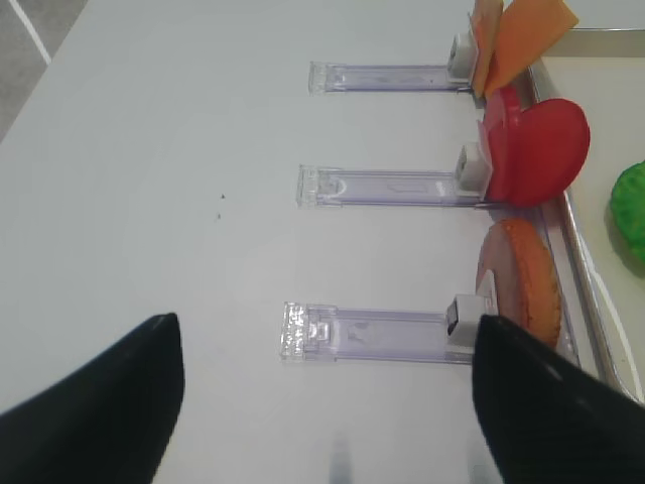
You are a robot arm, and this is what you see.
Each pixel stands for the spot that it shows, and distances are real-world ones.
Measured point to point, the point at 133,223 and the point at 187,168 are 6.6 cm apart.
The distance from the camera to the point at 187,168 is 42.8 cm.
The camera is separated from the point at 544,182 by 34.2 cm.
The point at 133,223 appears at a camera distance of 39.6 cm.
